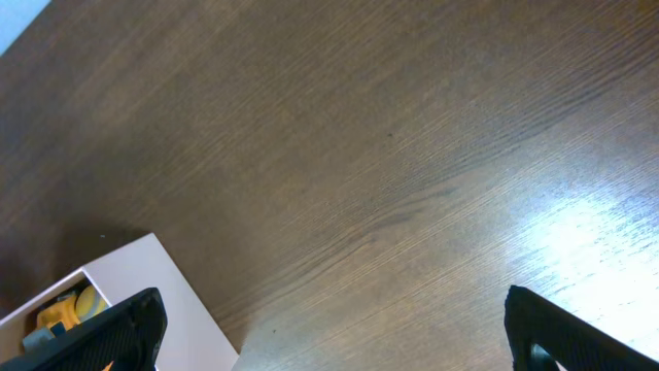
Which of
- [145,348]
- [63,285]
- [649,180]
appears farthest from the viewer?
[63,285]

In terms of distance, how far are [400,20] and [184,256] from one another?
1.154ft

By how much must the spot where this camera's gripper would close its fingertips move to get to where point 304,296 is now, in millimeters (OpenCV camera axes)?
(-25, 95, 291)

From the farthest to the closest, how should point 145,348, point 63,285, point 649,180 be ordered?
point 63,285, point 649,180, point 145,348

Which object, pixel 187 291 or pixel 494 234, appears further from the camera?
pixel 187 291

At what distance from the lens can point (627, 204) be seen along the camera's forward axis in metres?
0.321

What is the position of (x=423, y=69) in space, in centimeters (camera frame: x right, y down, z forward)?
(9.5, -11.2, 32.6)

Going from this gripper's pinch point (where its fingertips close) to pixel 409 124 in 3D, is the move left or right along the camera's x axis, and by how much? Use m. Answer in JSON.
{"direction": "right", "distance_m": 0.084}

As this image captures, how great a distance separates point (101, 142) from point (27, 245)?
18.4cm

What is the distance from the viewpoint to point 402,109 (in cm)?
33.5

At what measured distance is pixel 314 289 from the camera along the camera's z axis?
0.382m

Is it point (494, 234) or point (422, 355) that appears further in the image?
point (422, 355)

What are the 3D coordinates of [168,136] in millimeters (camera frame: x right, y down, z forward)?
(-178, -54, 375)

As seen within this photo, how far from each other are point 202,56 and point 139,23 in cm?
8.0

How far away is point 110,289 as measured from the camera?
307 mm

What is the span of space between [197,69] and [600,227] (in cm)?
44.5

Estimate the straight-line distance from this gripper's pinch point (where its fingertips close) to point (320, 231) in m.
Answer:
0.275

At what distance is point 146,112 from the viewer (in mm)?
374

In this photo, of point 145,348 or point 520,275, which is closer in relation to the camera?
point 145,348

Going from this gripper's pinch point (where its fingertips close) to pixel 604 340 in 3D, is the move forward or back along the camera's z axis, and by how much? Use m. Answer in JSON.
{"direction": "back", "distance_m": 0.030}

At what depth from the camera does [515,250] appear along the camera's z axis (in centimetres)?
34.4

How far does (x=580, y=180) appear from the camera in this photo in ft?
1.061

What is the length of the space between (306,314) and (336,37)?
30.6 centimetres

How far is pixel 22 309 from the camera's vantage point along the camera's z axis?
328mm

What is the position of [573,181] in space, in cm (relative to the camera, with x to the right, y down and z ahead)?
(24.2, -0.2, 32.5)

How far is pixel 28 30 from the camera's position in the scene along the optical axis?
1.241 feet

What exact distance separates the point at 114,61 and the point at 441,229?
40.2 cm
